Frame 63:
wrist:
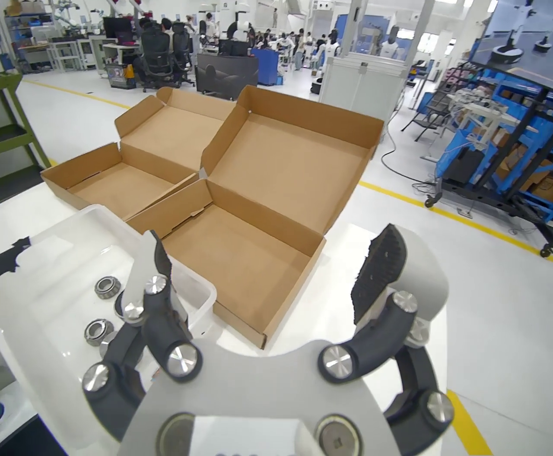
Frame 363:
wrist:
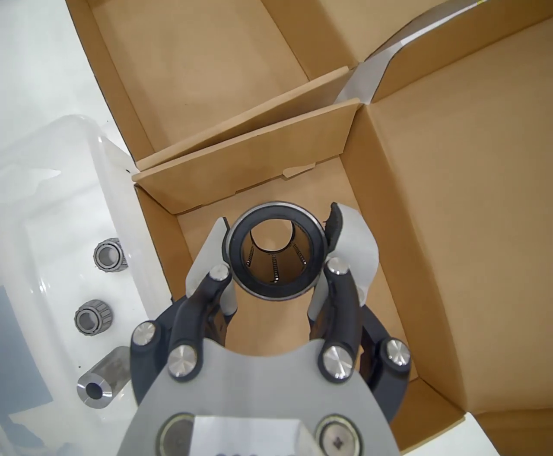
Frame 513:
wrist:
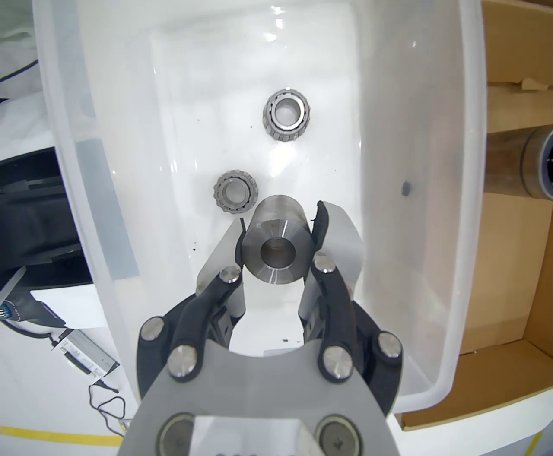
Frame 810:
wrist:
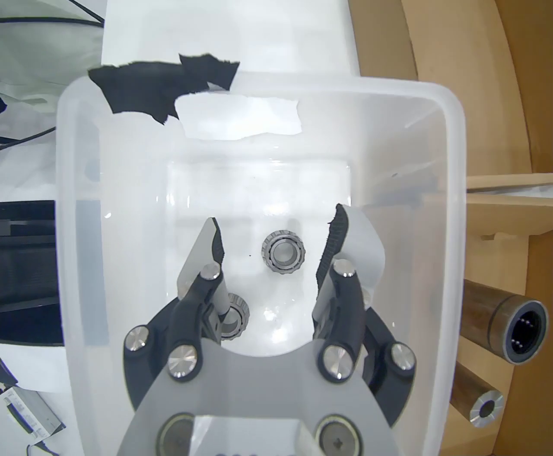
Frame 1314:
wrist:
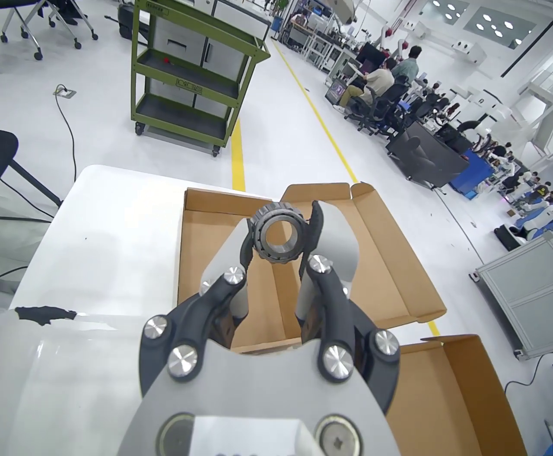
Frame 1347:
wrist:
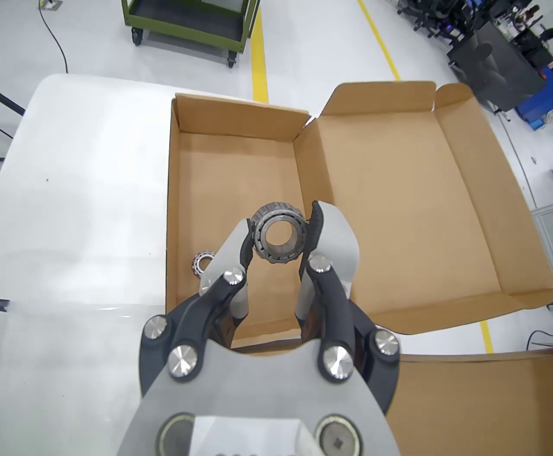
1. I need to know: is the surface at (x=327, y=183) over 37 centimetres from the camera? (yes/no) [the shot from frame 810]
no
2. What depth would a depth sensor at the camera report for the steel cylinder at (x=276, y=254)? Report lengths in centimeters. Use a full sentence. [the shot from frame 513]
Measured from the camera, the steel cylinder at (x=276, y=254) is 10.9 centimetres away.
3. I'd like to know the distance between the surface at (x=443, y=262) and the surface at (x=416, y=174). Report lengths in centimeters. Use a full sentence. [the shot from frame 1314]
Measured point to point, the surface at (x=443, y=262) and the surface at (x=416, y=174) are 133.5 centimetres apart.
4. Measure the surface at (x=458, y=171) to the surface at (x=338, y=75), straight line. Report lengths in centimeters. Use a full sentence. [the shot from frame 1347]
The distance from the surface at (x=458, y=171) to the surface at (x=338, y=75) is 163.4 centimetres.
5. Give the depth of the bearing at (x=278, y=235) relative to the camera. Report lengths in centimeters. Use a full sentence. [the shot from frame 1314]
From where the picture was taken, the bearing at (x=278, y=235) is about 48.6 centimetres away.
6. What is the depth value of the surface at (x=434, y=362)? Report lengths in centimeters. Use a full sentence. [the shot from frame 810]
In camera coordinates, the surface at (x=434, y=362) has a depth of 10.2 centimetres.
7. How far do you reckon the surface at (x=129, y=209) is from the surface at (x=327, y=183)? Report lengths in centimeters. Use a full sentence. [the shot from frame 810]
The direct distance between the surface at (x=129, y=209) and the surface at (x=327, y=183) works out to 17.9 centimetres.
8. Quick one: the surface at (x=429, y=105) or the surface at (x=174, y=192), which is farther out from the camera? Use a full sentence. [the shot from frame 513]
From the camera's viewpoint, the farther of the surface at (x=174, y=192) and the surface at (x=429, y=105) is the surface at (x=174, y=192).
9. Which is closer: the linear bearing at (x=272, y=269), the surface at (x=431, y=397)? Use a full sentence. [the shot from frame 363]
Between the linear bearing at (x=272, y=269) and the surface at (x=431, y=397), the one that comes first in depth is the linear bearing at (x=272, y=269).
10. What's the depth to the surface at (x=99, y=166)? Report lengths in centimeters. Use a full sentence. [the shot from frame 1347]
In camera coordinates, the surface at (x=99, y=166) has a depth of 28.4 centimetres.
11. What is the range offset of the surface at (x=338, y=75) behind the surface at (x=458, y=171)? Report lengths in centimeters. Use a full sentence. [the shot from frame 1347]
The depth of the surface at (x=338, y=75) exceeds that of the surface at (x=458, y=171) by 123.9 centimetres.
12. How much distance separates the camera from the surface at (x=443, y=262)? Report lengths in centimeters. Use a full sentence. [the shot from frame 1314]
Judging by eye, the surface at (x=443, y=262) is 221.1 centimetres from the camera.
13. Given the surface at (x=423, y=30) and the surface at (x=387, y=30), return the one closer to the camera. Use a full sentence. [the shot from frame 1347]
Between the surface at (x=423, y=30) and the surface at (x=387, y=30), the one that comes first in depth is the surface at (x=387, y=30).
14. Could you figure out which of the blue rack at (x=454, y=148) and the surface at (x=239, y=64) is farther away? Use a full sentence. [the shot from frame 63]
Comparing the surface at (x=239, y=64) and the blue rack at (x=454, y=148), the more distant object is the surface at (x=239, y=64).
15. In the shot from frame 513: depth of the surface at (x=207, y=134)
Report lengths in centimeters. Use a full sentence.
Seen from the camera, the surface at (x=207, y=134) lies at a depth of 17.5 centimetres.
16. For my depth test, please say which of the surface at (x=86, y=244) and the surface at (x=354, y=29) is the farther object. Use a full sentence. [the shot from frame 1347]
Comparing the surface at (x=86, y=244) with the surface at (x=354, y=29), the object at greater depth is the surface at (x=354, y=29).
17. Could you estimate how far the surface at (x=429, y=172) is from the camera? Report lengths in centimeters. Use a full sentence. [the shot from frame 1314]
The surface at (x=429, y=172) has a depth from the camera of 285.7 centimetres.
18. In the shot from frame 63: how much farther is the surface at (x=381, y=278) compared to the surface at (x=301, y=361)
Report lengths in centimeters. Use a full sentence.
The camera's distance to the surface at (x=381, y=278) is greater than its distance to the surface at (x=301, y=361) by 2.8 centimetres.
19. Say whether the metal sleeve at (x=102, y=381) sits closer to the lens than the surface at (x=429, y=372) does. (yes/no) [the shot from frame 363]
yes
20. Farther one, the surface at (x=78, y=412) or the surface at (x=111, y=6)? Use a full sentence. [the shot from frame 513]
Of the surface at (x=78, y=412) and the surface at (x=111, y=6), the one with the larger depth is the surface at (x=78, y=412).
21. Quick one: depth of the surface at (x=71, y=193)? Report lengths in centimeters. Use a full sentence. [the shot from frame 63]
The estimated depth of the surface at (x=71, y=193) from the camera is 41.5 centimetres.
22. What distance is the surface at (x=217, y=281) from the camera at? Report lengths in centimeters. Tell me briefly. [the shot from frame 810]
The surface at (x=217, y=281) is at a depth of 8.5 centimetres.
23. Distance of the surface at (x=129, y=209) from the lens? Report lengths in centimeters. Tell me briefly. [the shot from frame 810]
The surface at (x=129, y=209) sits 18.1 centimetres from the camera.
